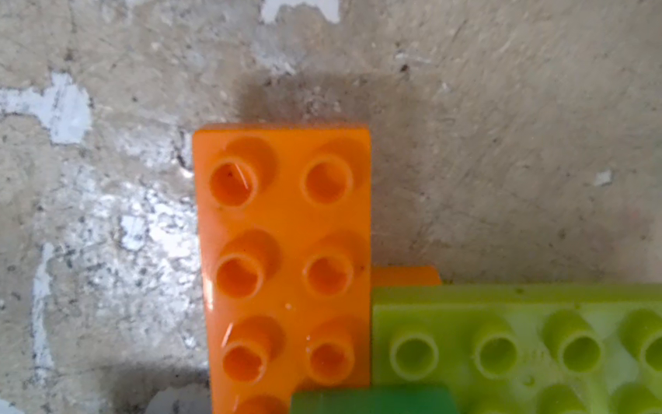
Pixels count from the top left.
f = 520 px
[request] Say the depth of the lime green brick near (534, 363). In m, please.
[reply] Depth: 0.103 meters.
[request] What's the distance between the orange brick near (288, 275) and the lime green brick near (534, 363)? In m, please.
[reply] approx 0.051 meters
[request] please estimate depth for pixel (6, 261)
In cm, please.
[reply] The camera is 12.2 centimeters from pixel (6, 261).
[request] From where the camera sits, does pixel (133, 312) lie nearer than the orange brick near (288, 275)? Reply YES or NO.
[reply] NO.
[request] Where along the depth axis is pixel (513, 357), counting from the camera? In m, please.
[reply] Around 0.100 meters.
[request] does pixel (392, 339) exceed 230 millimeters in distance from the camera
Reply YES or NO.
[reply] NO.
